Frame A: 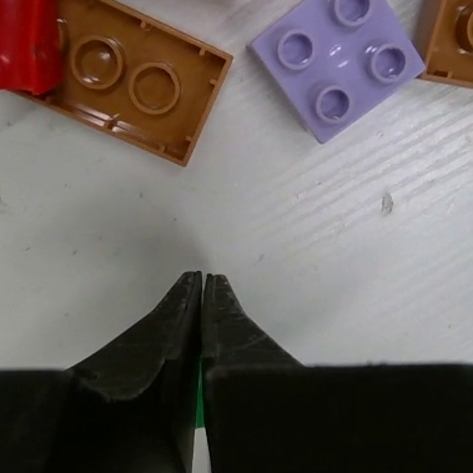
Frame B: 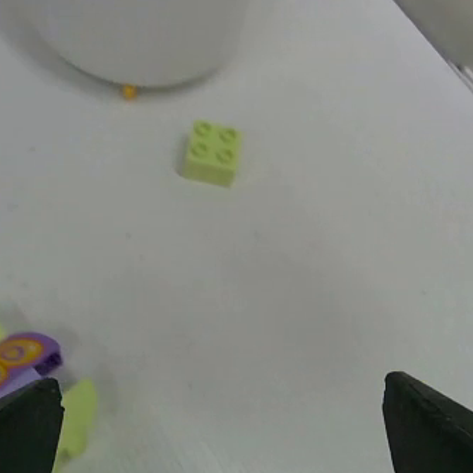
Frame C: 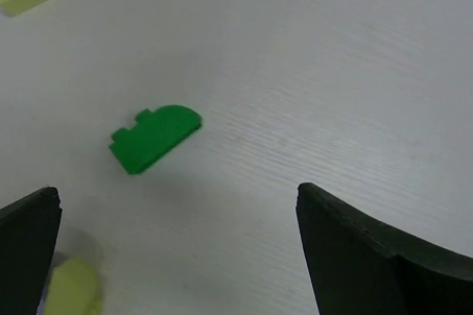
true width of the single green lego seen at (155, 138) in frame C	2.6cm
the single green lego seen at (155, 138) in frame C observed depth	21.1cm
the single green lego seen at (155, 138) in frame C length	4.4cm
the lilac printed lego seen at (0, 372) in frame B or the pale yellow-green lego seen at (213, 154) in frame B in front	The lilac printed lego
